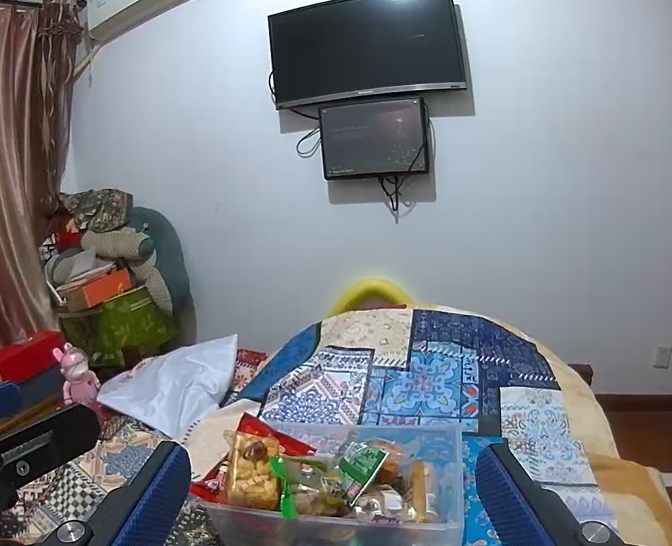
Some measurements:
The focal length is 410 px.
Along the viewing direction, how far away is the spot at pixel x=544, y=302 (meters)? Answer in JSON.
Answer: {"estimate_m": 1.43}
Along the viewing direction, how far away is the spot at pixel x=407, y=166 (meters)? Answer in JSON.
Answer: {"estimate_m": 1.40}
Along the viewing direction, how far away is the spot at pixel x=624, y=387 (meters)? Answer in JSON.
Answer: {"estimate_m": 1.37}
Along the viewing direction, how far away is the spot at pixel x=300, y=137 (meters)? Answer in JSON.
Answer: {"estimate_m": 1.57}
